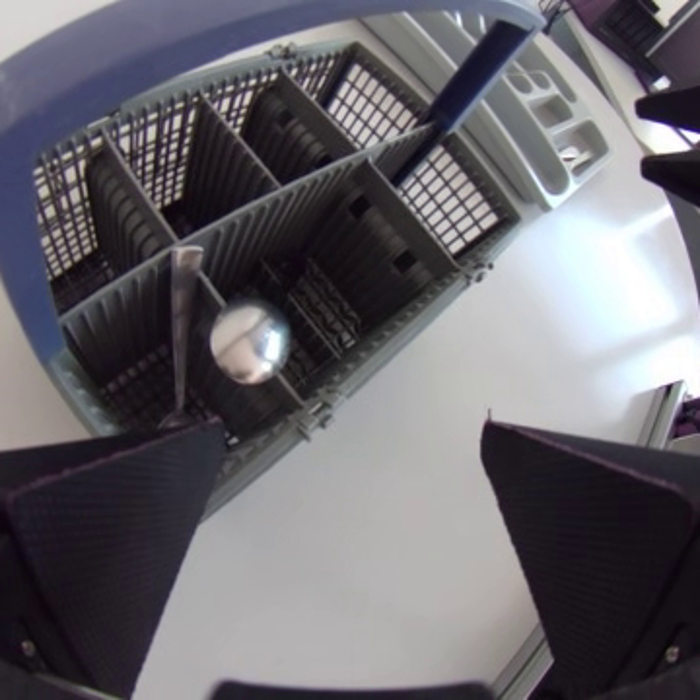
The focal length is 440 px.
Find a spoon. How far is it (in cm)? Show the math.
Location: (245, 341)
Opposite edges: (212, 324), (287, 361)
Size in the image = √((287 − 212)² + (361 − 324)²) = 84 px
True size ≈ 2.9 cm
Distance = focal length × true size ÷ size in the image = 440 × 2.9 ÷ 84 = 15.2 cm
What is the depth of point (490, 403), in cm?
32.4
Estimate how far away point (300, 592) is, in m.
0.22
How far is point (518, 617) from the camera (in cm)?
26.8
